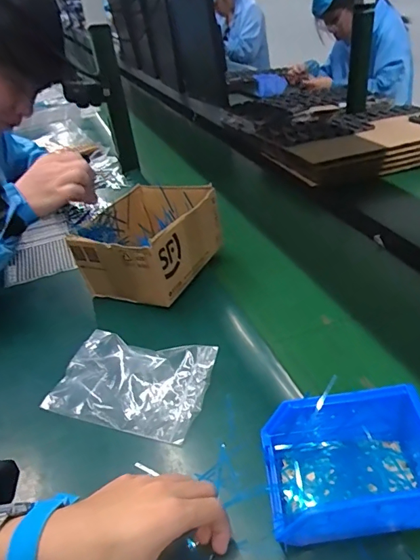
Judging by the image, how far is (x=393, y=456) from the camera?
1.161 feet

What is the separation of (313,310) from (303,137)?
2.194 feet

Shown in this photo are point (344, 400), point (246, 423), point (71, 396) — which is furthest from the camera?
point (71, 396)

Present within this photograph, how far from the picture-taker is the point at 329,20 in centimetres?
172.4

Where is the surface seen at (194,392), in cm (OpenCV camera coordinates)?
(-1.6, 12.7, 46.2)

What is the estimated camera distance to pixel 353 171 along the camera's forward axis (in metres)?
1.002

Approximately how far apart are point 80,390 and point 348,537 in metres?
0.343

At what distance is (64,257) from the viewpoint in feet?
2.878

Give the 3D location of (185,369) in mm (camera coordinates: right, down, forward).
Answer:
(-26, 107, 486)

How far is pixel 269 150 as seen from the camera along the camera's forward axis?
3.816 ft

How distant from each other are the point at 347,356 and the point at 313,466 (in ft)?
0.716

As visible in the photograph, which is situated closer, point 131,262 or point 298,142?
point 131,262

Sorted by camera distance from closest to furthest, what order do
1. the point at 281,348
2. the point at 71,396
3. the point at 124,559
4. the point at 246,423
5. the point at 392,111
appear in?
the point at 124,559 → the point at 246,423 → the point at 71,396 → the point at 281,348 → the point at 392,111

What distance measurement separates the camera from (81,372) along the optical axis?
1.761 feet

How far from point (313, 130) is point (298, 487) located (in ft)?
3.331

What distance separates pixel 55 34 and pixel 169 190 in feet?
1.127

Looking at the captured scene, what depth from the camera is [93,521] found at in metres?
0.285

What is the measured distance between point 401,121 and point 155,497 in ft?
3.890

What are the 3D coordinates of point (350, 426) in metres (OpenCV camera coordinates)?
(0.131, 0.137, 0.370)

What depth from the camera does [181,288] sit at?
2.147 feet

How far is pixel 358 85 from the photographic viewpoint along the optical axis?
1312 mm

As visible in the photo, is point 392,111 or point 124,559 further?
point 392,111

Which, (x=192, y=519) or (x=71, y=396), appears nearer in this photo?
(x=192, y=519)
